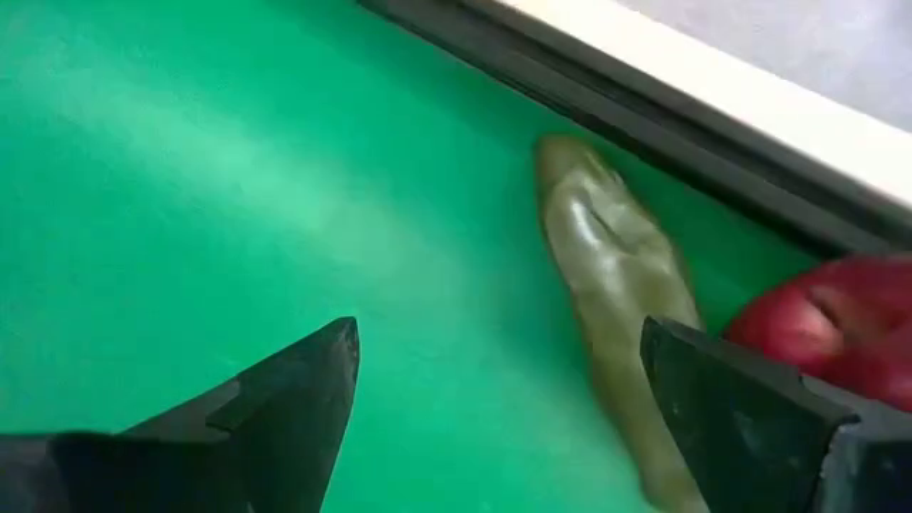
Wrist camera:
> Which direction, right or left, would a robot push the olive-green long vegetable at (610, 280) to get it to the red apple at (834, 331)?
right
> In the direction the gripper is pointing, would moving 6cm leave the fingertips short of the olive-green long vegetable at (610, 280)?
nope
